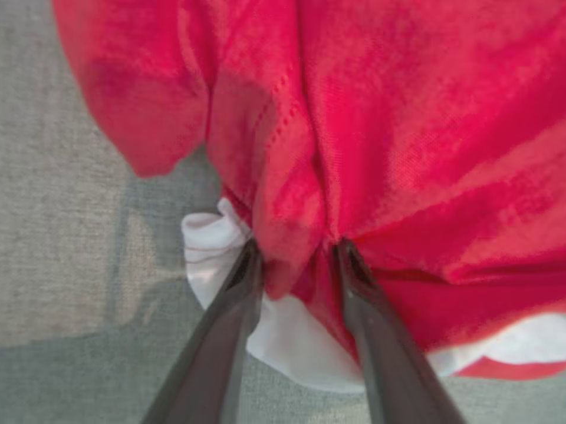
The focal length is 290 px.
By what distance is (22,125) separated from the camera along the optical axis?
0.283 ft

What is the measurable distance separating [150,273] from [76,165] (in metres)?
0.04

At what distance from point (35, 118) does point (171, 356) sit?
0.278 feet

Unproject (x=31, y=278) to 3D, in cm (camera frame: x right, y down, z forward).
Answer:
(-7.6, 2.0, 9.2)

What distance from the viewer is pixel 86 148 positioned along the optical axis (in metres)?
0.09

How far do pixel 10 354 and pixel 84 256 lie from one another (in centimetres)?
4.0

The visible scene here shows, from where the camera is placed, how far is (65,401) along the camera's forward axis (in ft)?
0.32

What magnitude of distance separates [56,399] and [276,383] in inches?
2.86

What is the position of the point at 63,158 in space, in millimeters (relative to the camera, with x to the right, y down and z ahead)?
(-64, -16, 89)

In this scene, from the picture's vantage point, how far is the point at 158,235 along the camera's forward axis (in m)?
0.10

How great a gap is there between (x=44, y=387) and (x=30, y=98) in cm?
9.1

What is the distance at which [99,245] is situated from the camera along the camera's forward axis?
0.09 meters

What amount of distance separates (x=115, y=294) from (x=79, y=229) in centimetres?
2.3

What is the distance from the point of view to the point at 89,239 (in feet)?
0.30

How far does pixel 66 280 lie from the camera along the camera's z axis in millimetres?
93

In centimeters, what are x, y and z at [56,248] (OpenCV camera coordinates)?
(-6.8, 1.1, 9.1)

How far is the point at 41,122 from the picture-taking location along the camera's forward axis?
87mm

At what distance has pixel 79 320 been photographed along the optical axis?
95 mm
